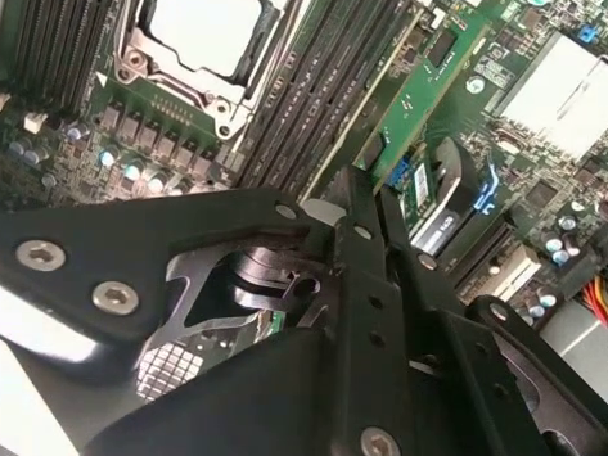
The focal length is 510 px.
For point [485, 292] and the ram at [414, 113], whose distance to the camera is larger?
point [485, 292]
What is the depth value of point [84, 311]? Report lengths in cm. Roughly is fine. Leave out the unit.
7
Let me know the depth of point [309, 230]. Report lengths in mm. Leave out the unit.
128
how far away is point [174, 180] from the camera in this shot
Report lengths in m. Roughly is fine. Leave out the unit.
0.28
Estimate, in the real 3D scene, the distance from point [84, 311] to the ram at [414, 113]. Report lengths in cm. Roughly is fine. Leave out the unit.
12
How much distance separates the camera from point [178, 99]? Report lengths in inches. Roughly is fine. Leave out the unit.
10
